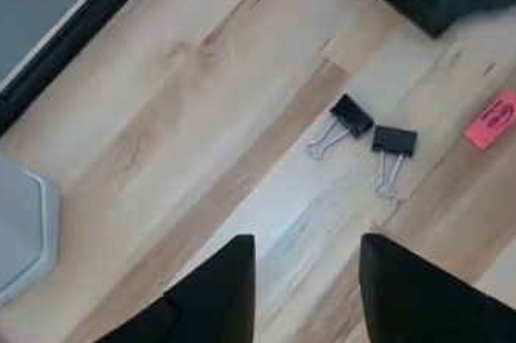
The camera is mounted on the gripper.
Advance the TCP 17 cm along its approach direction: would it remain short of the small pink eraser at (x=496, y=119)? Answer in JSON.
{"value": true}
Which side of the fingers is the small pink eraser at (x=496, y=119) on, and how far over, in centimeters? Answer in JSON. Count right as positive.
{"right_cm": 17.0}
